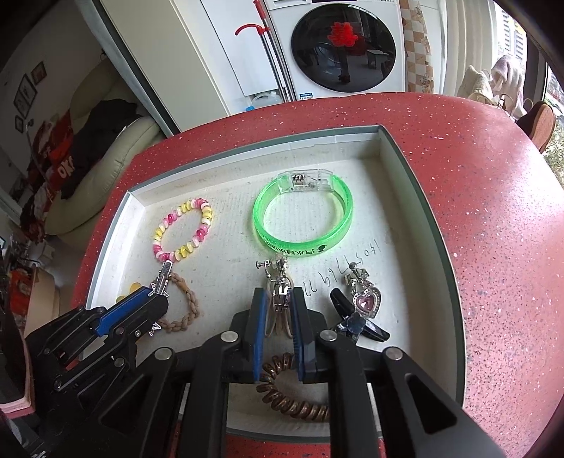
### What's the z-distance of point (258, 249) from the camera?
The depth of point (258, 249) is 16.2 centimeters.

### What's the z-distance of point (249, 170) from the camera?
The depth of point (249, 170) is 20.2 centimeters.

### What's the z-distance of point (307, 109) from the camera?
The depth of point (307, 109) is 26.1 centimeters.

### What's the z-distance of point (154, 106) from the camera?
The depth of point (154, 106) is 72.0 centimeters.

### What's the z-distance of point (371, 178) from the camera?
The depth of point (371, 178) is 16.7 centimeters.

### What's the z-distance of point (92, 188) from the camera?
The depth of point (92, 188) is 66.6 centimeters.

